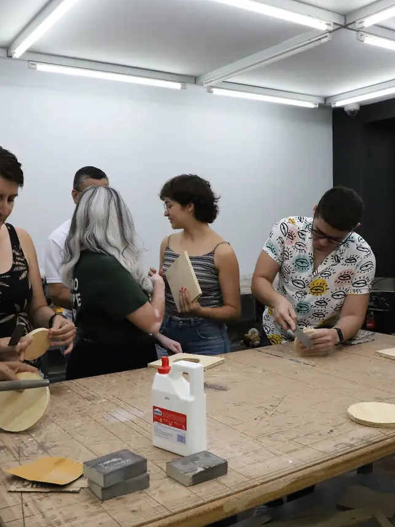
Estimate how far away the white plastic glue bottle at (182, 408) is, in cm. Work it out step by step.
Opposite edges: (178, 361), (180, 455)
Physical span ≈ 22.2 cm
Apparent span = sqrt((180 - 178)^2 + (455 - 361)^2) = 94 px
Focal length ≈ 510 px
Distance from the camera = focal length * physical span / apparent span = 510 * 22.2 / 94 = 120.4 cm
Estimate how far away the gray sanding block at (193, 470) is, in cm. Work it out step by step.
Opposite edges: (168, 476), (226, 460)
Physical span ≈ 12.9 cm
Apparent span = sqrt((226 - 168)^2 + (476 - 460)^2) = 60 px
Distance from the camera = focal length * physical span / apparent span = 510 * 12.9 / 60 = 109.7 cm
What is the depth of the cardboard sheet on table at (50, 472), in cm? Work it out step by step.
Opposite edges: (11, 468), (79, 477)
Physical span ≈ 14.8 cm
Apparent span = sqrt((79 - 11)^2 + (477 - 468)^2) = 69 px
Distance from the camera = focal length * physical span / apparent span = 510 * 14.8 / 69 = 109.4 cm
